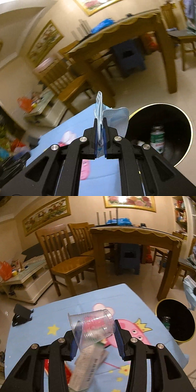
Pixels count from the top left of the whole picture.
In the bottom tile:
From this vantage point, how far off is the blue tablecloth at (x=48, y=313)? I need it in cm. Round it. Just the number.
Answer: 35
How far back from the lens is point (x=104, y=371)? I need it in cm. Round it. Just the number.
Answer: 17
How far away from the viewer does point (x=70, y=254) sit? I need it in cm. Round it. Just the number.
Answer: 112
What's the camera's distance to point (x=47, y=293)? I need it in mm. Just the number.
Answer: 1286
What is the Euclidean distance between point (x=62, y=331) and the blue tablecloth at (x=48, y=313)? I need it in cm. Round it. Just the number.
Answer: 12
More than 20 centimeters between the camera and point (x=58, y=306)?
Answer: Yes.
